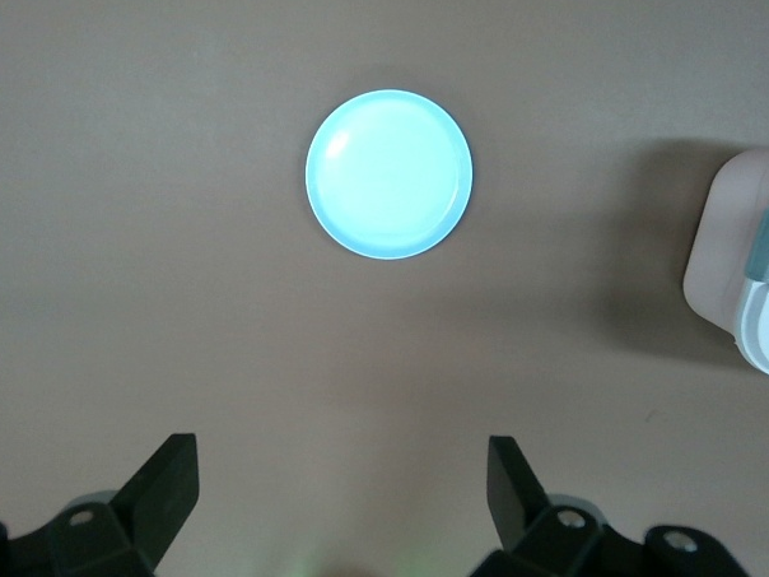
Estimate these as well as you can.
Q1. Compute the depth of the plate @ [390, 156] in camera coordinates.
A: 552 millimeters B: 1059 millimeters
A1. A

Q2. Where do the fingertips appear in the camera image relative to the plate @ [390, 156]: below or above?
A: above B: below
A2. B

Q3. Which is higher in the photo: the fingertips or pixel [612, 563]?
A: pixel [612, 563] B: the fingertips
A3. B

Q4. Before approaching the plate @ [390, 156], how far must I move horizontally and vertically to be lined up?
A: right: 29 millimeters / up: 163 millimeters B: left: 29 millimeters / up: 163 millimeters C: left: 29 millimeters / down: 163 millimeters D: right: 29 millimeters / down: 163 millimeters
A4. A

